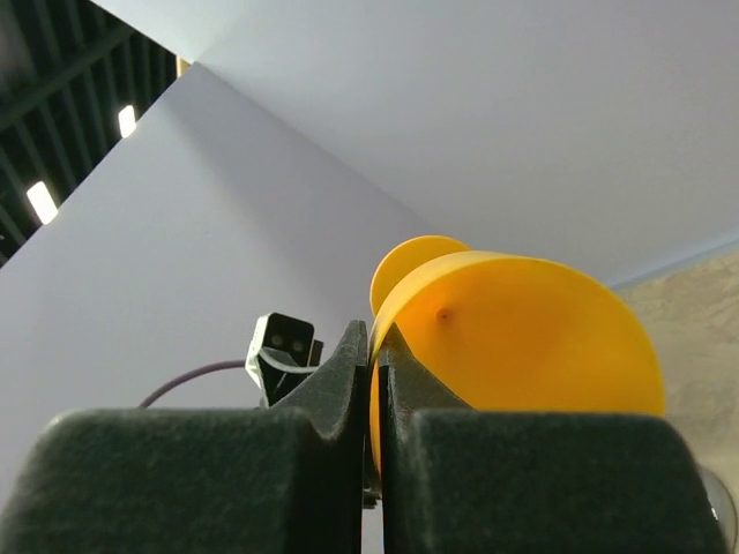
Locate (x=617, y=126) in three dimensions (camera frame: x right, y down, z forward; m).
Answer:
(0.337, -0.220, 0.630)

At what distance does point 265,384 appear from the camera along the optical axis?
0.932ft

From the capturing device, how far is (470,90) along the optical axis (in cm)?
69.0

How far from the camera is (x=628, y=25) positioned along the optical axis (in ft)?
1.724

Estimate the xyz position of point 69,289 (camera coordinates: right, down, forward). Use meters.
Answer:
(-0.498, 0.010, 0.727)

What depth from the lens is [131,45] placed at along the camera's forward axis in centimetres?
264.8

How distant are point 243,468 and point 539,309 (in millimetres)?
147

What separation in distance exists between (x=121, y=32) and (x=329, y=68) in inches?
96.91

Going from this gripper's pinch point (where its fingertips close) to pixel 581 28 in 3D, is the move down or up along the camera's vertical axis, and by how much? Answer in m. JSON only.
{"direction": "up", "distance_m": 0.328}

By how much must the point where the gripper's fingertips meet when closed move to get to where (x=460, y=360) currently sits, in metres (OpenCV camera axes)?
(0.033, 0.014, 0.027)

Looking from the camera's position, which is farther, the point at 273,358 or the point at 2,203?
the point at 2,203

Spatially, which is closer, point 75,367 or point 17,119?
point 75,367

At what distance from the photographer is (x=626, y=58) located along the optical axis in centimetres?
55.4

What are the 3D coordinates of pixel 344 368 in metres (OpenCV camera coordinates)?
(-0.007, 0.019, 0.101)

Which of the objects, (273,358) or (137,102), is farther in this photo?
(137,102)

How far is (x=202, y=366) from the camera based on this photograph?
756 mm

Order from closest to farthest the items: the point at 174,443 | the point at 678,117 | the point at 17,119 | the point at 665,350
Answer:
the point at 174,443 → the point at 678,117 → the point at 665,350 → the point at 17,119

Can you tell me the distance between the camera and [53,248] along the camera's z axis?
73.7 cm

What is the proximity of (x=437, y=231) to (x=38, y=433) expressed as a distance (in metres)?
0.790

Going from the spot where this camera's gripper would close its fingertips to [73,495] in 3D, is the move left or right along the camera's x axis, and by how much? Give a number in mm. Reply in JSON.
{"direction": "left", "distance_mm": 20}

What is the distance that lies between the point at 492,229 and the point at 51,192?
2.962 meters

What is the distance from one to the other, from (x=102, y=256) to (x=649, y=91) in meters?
0.856

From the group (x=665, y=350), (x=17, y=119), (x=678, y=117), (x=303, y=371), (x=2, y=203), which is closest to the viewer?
(x=303, y=371)

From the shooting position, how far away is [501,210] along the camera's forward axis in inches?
34.17

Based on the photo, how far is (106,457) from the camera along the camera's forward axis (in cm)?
3.3

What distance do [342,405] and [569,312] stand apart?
10.6 cm

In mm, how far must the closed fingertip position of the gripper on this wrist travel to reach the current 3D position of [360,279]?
750
